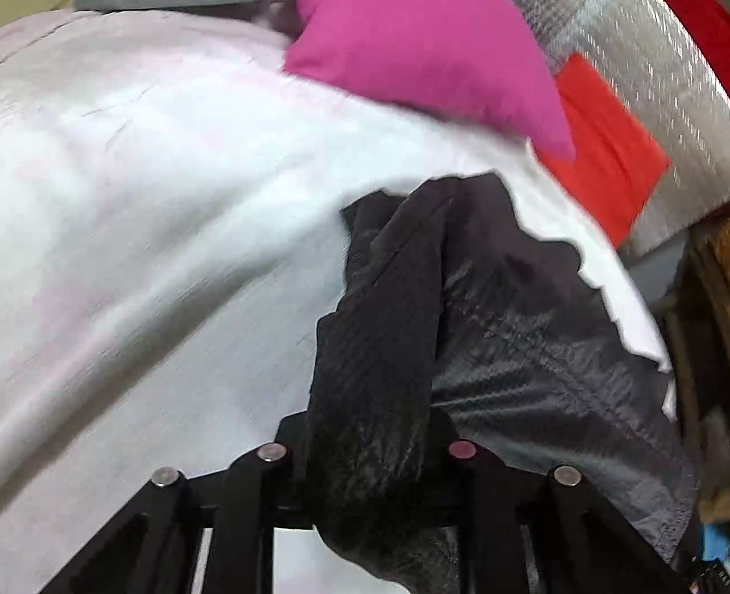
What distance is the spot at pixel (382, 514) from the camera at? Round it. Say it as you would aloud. Seven centimetres
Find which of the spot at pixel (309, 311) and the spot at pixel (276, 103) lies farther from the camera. The spot at pixel (276, 103)
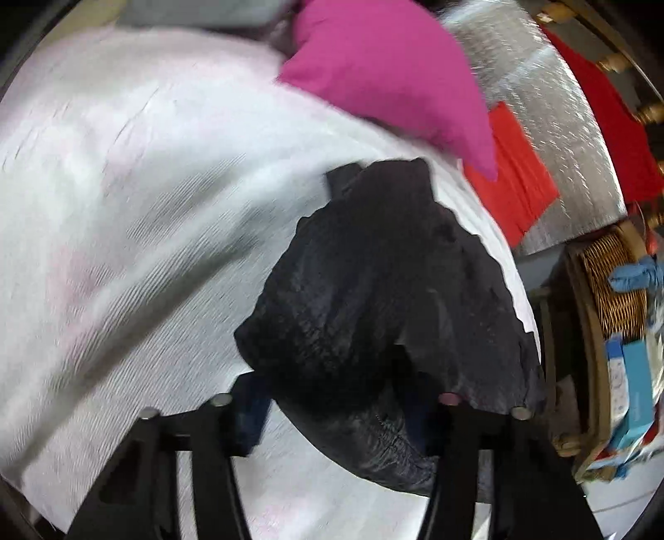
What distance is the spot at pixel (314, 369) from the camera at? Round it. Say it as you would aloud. Ten centimetres
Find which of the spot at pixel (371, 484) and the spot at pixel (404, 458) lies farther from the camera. The spot at pixel (371, 484)
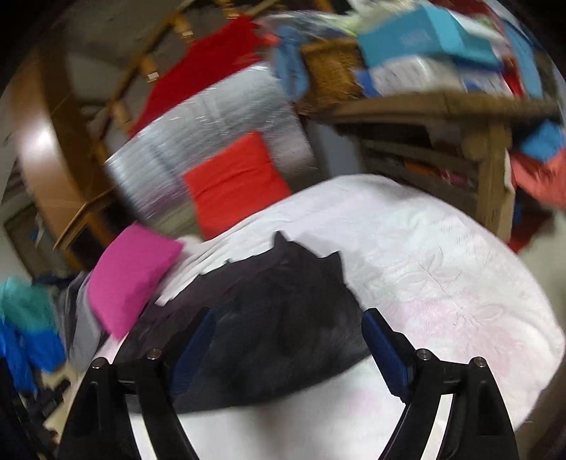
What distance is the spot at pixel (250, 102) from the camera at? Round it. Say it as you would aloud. Eighty centimetres
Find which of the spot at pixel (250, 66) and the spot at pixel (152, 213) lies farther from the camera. The spot at pixel (152, 213)
